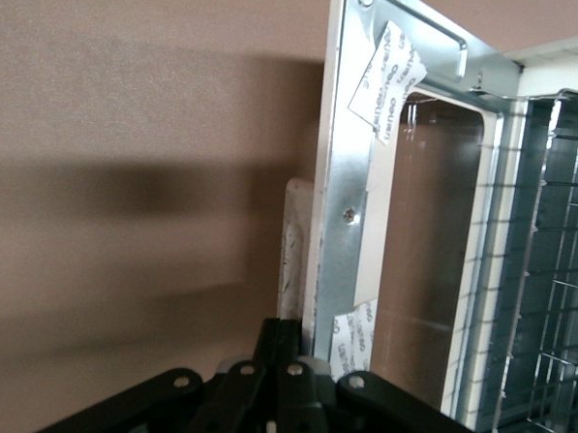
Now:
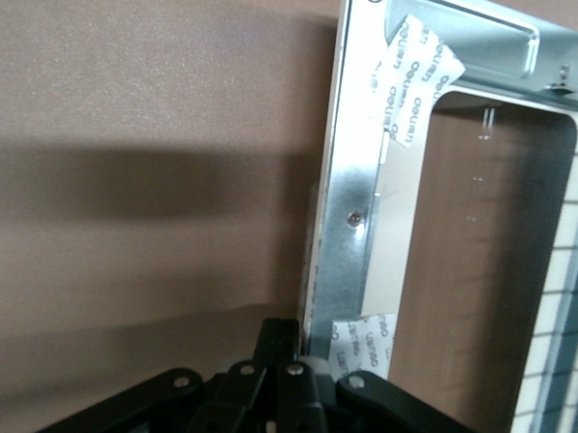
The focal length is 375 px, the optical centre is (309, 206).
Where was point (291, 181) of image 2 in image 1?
[242, 171]
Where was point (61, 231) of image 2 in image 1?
[58, 211]
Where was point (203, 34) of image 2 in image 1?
[166, 57]
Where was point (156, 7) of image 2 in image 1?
[128, 38]
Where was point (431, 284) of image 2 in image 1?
hidden
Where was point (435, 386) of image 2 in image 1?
[377, 345]
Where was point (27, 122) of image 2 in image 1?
[31, 128]
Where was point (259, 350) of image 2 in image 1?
on the gripper
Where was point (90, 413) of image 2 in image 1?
on the gripper
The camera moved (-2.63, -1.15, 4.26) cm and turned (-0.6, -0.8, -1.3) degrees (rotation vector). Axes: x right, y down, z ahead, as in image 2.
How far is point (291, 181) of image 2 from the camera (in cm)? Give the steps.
Same point in image 1: (242, 171)
Lens distortion: small
Without the rotation = (242, 171) rotated by (0.6, 0.8, 1.3) degrees = (248, 166)
Parallax in x = 248 - 291 = -43 px
Pixels from centre = 248 - 309 = -61 px
Depth = (focal length * move right - pixels from centre * move ahead) / parallax = (375 * (-2.63) - (-61) * 4.26) / (-43) = (-986.25 - (-259.86)) / (-43) = -726.39 / (-43) = 16.9 cm
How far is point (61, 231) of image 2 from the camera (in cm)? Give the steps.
Same point in image 1: (58, 211)
Lens distortion: small
Without the rotation = (58, 211) rotated by (0.6, 0.8, 1.3) degrees = (66, 201)
Parallax in y = 201 - 231 = -30 px
Pixels from centre = 201 - 206 = -5 px
Depth = (focal length * move down - pixels from centre * move ahead) / parallax = (375 * (-1.15) - (-5) * 4.26) / (-30) = (-431.25 - (-21.3)) / (-30) = -409.95 / (-30) = 13.7 cm
